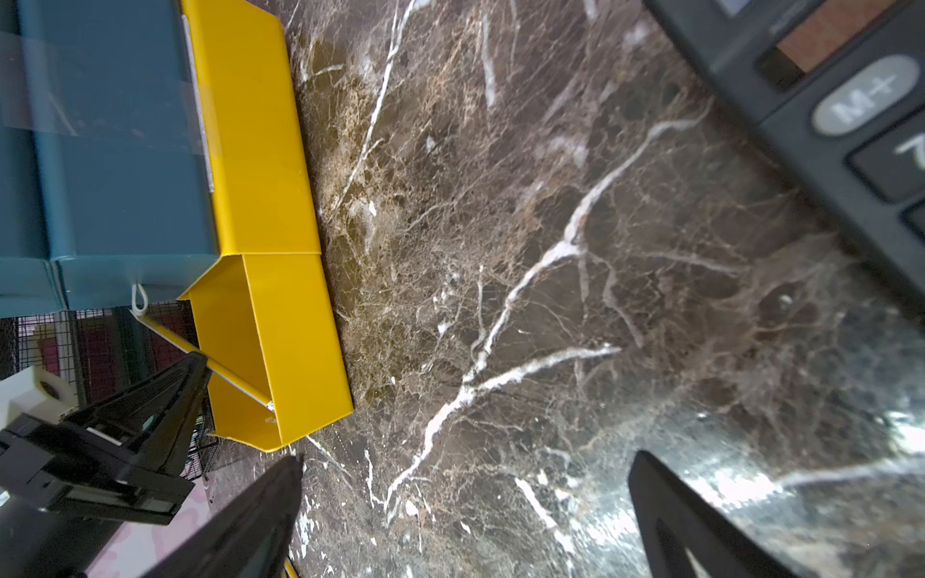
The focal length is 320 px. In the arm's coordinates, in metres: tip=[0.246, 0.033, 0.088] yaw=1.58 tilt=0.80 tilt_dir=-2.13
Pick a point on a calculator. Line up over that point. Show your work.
Calculator: pixel (825, 99)
Going straight down, the gripper lands at: (569, 395)
Gap right in the picture ≈ 0.073 m
Gap up in the picture ≈ 0.096 m
Picture right, in the arm's axes = (cos(yaw), sin(yaw)) = (cos(1.58), sin(1.58)) = (-0.009, 1.000)
Picture up, in the arm's axes = (-sin(yaw), cos(yaw)) = (-1.000, -0.009)
Move = gap right × picture right + gap up × picture up = 0.073 × (-0.009, 1.000) + 0.096 × (-1.000, -0.009) = (-0.097, 0.072) m
Target = tip + move = (0.246, 0.033) + (-0.097, 0.072) = (0.149, 0.105) m
Distance to move = √((-0.097)² + 0.072²) = 0.121 m
Lined up already (within 0.02 m)? 0.121 ≥ 0.02, so no
